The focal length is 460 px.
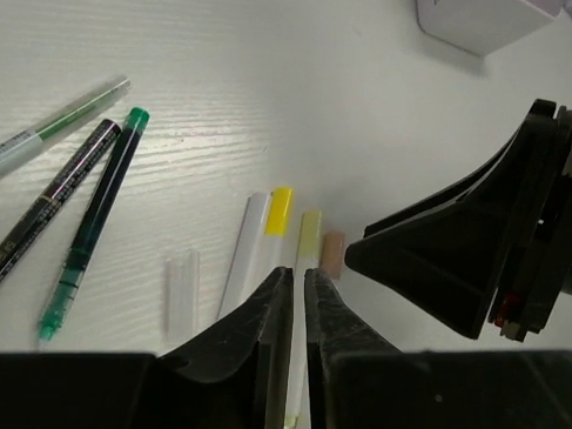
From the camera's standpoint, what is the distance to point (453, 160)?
1.209 ft

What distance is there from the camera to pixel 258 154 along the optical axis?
27.4 cm

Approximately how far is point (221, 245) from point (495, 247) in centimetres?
13.7

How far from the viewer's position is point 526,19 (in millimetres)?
359

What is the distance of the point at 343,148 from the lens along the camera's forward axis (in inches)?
12.16

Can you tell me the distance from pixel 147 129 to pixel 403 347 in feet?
0.681

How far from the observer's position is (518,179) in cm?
18.0

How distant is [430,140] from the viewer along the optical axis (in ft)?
1.172

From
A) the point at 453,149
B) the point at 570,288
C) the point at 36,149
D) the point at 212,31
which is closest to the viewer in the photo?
the point at 570,288

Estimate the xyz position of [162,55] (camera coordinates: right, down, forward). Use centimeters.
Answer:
(-6.7, -8.6, 25.5)

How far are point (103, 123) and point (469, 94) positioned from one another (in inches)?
12.18

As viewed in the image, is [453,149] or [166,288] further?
[453,149]

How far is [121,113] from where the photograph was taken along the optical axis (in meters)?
0.237

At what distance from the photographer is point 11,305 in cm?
19.5

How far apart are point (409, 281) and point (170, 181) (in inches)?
5.24

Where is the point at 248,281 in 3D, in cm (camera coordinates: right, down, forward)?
(-2.0, 3.6, 25.1)

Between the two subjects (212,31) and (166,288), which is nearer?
(166,288)

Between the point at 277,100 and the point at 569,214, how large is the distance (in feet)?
0.590

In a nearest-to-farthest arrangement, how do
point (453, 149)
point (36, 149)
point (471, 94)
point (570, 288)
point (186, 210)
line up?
1. point (570, 288)
2. point (36, 149)
3. point (186, 210)
4. point (453, 149)
5. point (471, 94)

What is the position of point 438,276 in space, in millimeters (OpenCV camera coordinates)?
(74, 30, 219)

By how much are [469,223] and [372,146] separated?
13.4 centimetres

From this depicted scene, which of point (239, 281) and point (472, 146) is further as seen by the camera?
point (472, 146)

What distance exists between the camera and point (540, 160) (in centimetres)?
16.9
